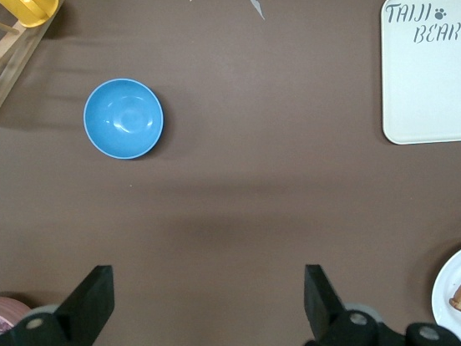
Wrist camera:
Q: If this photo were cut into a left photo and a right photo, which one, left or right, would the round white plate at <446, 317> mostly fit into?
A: right
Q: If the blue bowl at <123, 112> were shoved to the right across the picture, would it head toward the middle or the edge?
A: the middle
